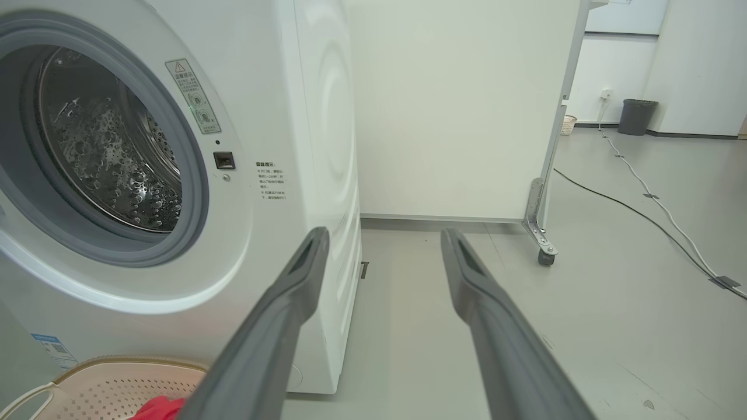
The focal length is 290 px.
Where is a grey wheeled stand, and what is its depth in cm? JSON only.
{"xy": [545, 258], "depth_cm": 87.3}
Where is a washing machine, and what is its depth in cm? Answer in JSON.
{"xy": [180, 164], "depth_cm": 32.9}
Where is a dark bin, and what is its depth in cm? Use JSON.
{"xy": [639, 108], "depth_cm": 233.5}
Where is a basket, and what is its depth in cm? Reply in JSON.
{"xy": [105, 388], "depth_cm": 45.6}
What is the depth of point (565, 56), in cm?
74.4
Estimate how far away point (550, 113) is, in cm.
82.1
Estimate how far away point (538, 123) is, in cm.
83.7
